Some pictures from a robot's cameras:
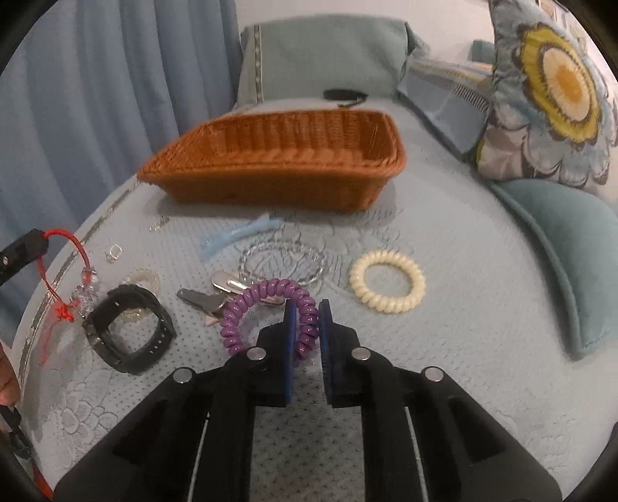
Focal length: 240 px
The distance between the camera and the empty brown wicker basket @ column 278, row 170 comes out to 6.8 inches.
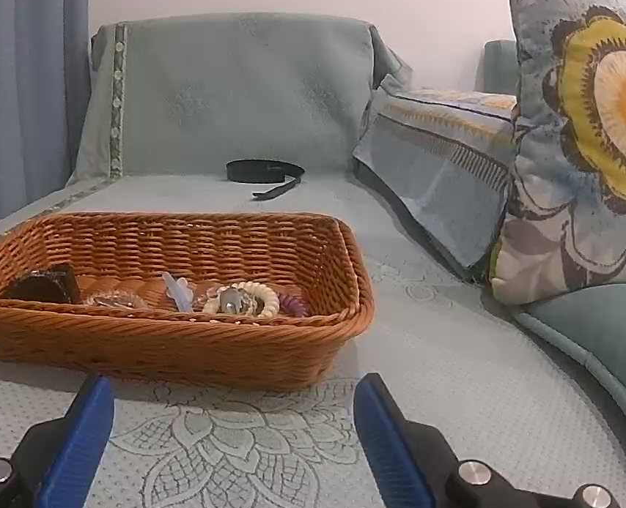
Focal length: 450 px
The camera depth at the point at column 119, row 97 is 42.6 inches.
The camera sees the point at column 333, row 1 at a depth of 47.9 inches.
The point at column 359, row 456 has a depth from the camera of 8.6 inches.
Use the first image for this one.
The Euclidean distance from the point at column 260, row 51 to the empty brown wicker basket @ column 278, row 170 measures 43.0 inches.
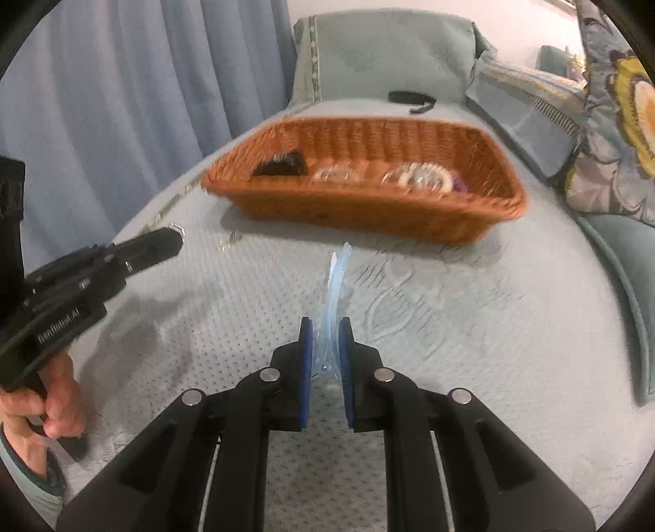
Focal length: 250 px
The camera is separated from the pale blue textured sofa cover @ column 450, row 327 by 5.8 inches.
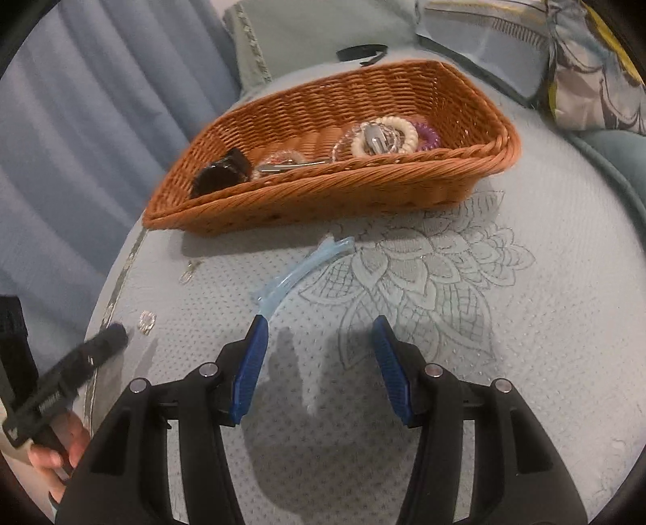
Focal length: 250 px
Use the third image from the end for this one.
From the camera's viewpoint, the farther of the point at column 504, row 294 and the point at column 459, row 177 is the point at column 459, row 177.
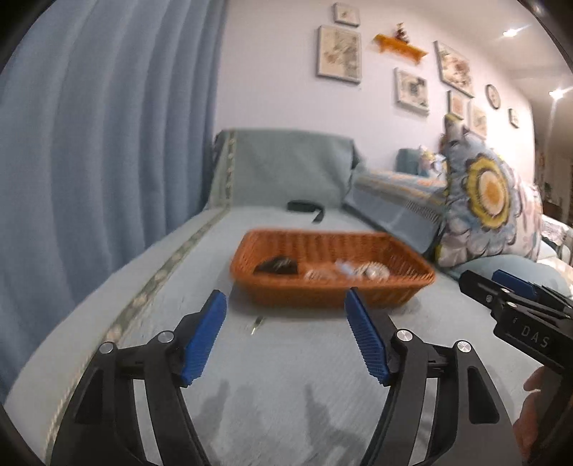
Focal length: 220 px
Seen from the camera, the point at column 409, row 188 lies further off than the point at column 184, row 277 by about 12.4 inches.
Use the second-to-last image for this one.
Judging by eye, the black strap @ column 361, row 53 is 24.0 inches from the camera.
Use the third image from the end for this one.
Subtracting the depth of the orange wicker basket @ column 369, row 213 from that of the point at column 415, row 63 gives 20.6 inches.
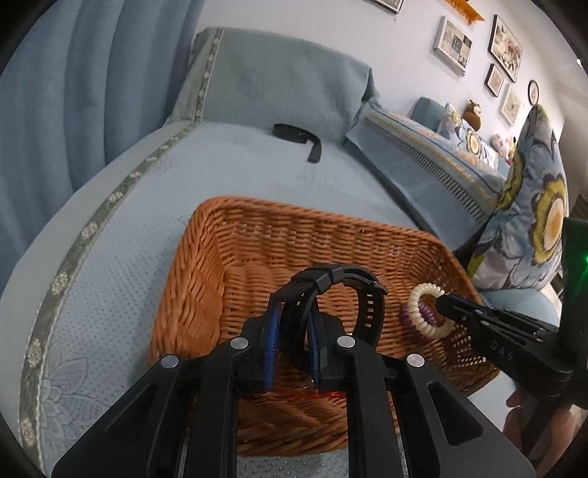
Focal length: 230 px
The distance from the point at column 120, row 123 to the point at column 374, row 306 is 27.7 inches.
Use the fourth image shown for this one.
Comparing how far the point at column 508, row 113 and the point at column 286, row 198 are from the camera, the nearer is the point at column 286, row 198.
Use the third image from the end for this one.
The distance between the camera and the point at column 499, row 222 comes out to 5.3 inches.
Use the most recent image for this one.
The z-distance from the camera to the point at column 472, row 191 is 14.7 inches.
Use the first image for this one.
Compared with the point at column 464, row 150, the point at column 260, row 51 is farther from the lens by 18.4 inches.
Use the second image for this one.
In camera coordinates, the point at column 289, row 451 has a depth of 8.6 inches.
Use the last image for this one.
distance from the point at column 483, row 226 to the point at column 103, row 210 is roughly 25.7 inches
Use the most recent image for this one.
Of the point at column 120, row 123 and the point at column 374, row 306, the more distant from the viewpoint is the point at column 120, row 123.
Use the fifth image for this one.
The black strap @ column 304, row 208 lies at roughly 42.4 inches from the camera.
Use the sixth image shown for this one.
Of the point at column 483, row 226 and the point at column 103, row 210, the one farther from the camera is the point at column 483, row 226.
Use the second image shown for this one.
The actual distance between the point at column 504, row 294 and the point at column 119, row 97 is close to 42.3 inches.
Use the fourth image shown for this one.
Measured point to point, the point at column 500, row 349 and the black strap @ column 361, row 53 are 35.8 inches apart.
